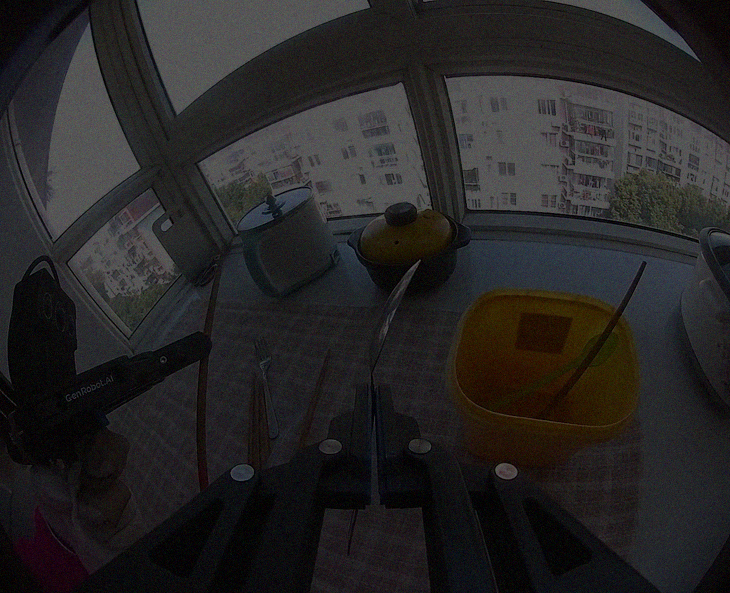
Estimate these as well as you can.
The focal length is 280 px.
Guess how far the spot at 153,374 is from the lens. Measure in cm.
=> 12.7 cm
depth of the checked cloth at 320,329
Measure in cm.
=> 44.0 cm
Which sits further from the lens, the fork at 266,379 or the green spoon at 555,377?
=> The fork
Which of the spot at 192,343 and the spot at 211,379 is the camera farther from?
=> The spot at 211,379
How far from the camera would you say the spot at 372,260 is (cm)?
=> 40.5 cm
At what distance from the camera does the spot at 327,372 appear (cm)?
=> 37.8 cm
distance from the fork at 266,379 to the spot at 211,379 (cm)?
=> 12.9 cm
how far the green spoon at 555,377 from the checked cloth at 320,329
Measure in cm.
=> 33.9 cm
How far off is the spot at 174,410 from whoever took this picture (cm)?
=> 40.4 cm
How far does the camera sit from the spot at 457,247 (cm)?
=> 37.4 cm
